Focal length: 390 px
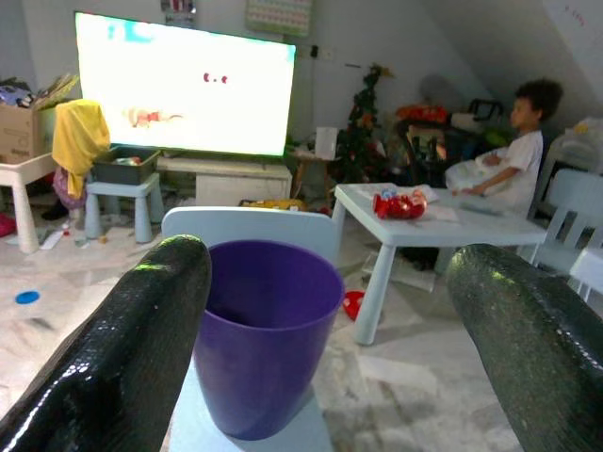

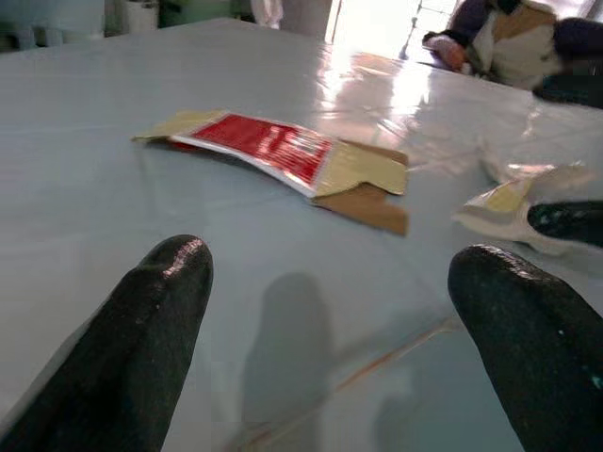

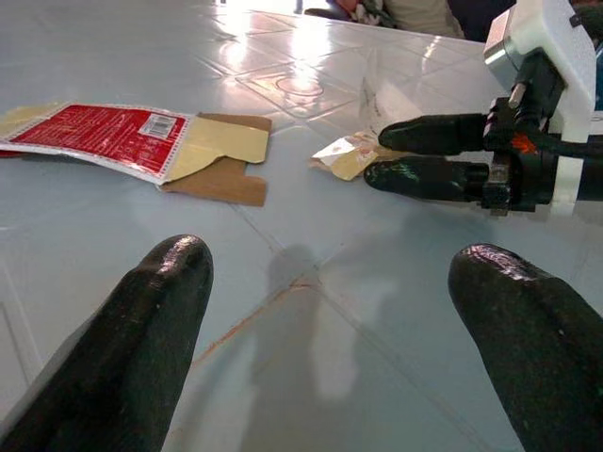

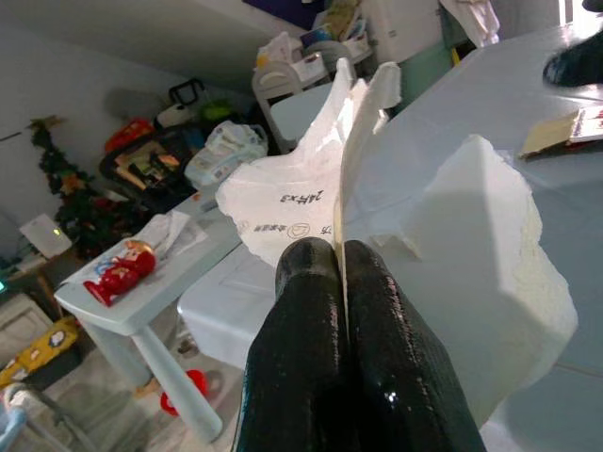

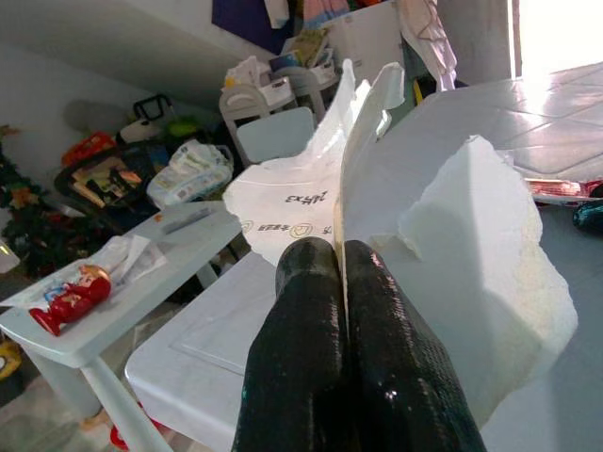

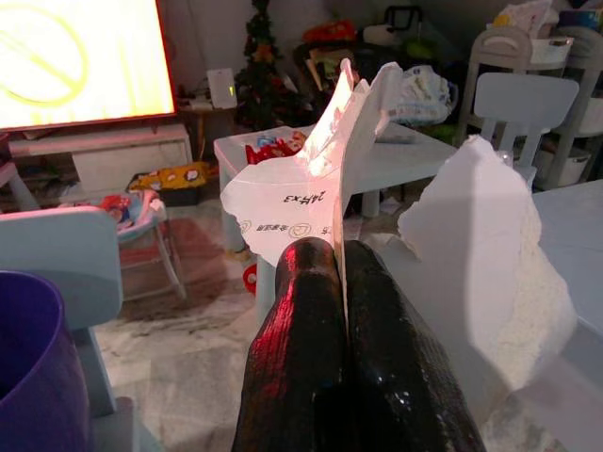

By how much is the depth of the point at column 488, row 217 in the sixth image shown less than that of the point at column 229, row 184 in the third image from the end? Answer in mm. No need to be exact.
77 mm
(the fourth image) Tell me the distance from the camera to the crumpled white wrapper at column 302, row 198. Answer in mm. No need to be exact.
147 mm
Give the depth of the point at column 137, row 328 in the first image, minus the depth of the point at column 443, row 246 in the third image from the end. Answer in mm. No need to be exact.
-49 mm
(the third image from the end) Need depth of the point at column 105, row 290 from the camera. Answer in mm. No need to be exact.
1000 mm
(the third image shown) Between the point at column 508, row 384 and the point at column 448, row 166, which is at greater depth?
the point at column 448, row 166
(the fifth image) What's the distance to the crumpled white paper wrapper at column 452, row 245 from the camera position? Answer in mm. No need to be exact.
106 mm
